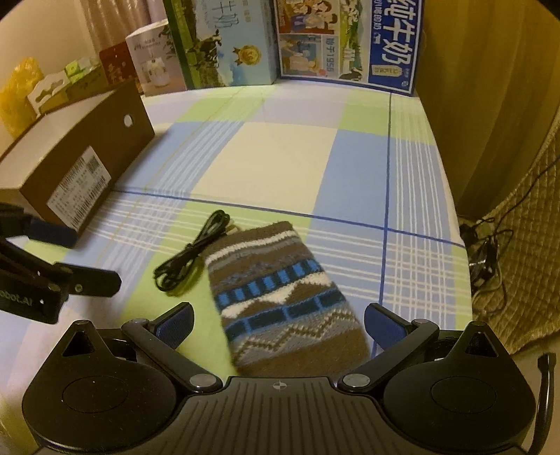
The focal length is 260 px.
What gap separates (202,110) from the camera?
0.434m

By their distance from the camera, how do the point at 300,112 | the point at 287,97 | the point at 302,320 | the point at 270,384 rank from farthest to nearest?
the point at 287,97 → the point at 300,112 → the point at 302,320 → the point at 270,384

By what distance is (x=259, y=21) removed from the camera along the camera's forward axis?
35.5cm

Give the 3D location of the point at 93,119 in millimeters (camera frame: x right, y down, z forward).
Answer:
(-249, -164, 257)

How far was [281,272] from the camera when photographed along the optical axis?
198mm

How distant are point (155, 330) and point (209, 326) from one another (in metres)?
0.123

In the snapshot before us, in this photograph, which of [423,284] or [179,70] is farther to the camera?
[179,70]

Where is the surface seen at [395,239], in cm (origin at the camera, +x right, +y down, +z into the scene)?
(11.3, -0.2, 24.0)

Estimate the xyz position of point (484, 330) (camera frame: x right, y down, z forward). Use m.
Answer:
(0.072, 0.031, 0.067)

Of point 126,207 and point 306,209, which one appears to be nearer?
point 306,209

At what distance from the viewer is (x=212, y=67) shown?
0.453 metres

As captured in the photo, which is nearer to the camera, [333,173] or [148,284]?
[148,284]

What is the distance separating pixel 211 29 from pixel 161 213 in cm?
39.2

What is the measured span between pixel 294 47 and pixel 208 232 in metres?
0.430

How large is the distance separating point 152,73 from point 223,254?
546mm

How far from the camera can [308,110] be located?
39.3 centimetres

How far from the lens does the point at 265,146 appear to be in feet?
1.120

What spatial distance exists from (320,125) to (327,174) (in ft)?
0.378

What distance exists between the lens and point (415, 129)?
1.138 ft

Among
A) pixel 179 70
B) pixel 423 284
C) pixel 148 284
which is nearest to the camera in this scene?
pixel 423 284

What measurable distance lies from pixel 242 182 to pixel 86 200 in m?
0.218

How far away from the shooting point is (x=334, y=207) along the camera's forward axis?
0.269 m

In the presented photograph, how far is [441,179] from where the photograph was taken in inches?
11.10
